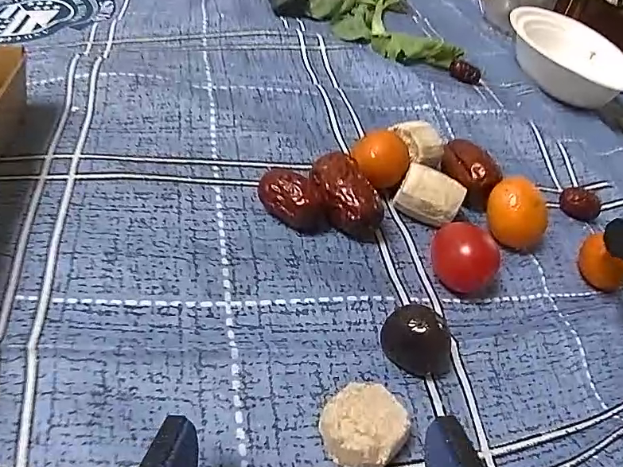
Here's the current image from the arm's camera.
| the glossy red tomato at (462,252) est. width | 0.03 metres. |
| the glossy red tomato at (462,252) observed depth | 0.19 metres. |
